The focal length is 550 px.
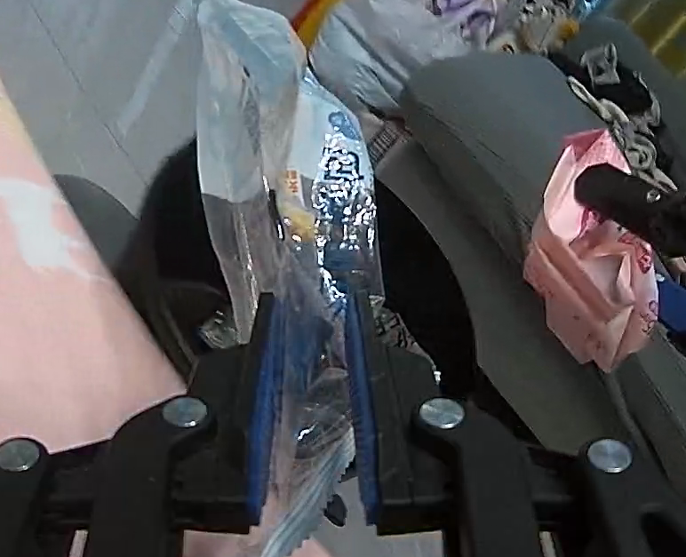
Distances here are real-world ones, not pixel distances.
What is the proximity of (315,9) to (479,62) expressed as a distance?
56.6 centimetres

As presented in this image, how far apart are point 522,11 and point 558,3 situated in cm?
13.2

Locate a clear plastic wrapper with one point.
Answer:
(285,171)

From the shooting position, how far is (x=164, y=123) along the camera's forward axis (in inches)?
35.60

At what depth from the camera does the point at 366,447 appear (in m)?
0.080

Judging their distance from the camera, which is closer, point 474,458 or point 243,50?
point 474,458

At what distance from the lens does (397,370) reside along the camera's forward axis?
3.68 inches

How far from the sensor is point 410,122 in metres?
0.745

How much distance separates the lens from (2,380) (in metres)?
0.176

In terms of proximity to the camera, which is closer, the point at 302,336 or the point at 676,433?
the point at 302,336

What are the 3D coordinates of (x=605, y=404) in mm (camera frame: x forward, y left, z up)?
(743, -392, -204)

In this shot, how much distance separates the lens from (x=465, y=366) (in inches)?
13.24

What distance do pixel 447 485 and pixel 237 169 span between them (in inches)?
3.77

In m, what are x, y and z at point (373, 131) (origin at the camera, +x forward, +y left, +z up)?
(1.060, -0.062, 0.291)

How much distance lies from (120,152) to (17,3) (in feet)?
1.362

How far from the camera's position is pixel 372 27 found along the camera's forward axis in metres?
0.939

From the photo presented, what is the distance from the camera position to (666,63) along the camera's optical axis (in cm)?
148.5

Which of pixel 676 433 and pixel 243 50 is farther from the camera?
pixel 676 433
